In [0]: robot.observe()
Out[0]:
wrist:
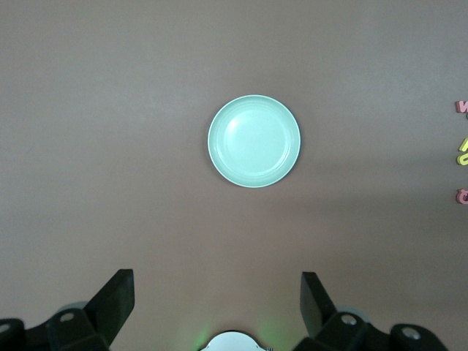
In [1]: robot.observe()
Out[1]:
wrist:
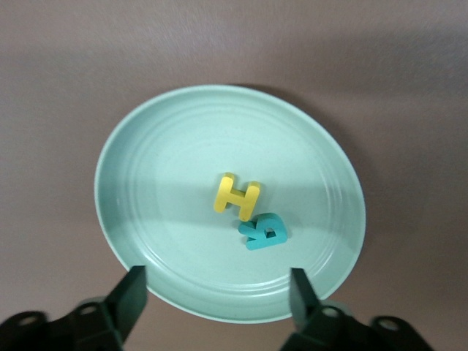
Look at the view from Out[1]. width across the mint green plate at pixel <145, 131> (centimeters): 19
